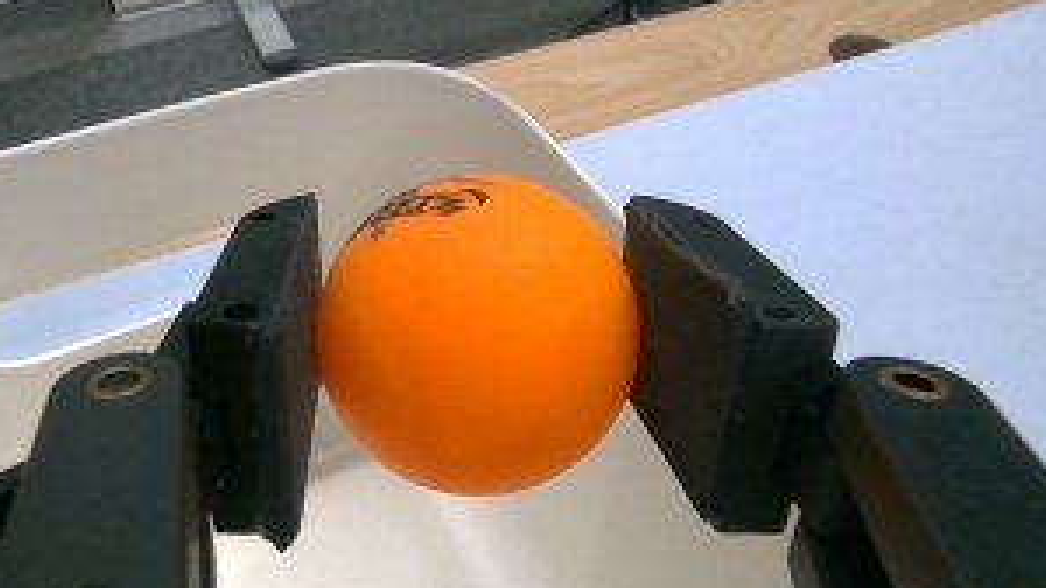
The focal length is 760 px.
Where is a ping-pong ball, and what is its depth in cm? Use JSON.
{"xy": [477, 316], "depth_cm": 9.3}
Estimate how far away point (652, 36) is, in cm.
47.3
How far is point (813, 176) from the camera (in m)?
0.369
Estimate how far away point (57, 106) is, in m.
1.367
